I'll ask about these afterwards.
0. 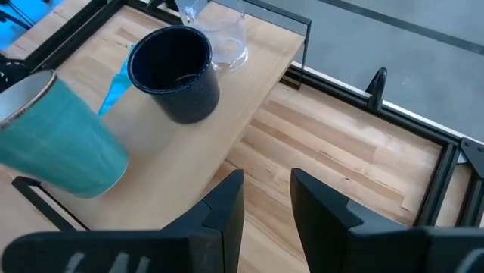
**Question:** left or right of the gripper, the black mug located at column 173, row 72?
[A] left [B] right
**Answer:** [A] left

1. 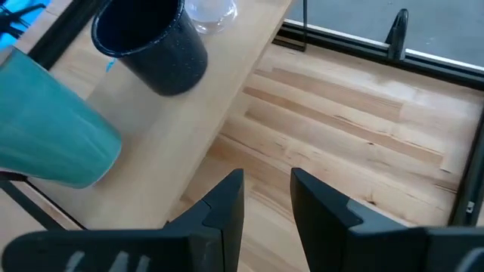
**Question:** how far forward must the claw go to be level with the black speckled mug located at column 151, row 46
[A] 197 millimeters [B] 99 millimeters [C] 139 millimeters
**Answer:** [C] 139 millimeters

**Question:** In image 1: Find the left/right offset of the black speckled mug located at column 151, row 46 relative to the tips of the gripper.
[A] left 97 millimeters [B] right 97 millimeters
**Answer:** [A] left 97 millimeters

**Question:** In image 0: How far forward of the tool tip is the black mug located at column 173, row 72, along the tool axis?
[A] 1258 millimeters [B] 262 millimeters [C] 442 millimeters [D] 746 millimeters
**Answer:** [B] 262 millimeters

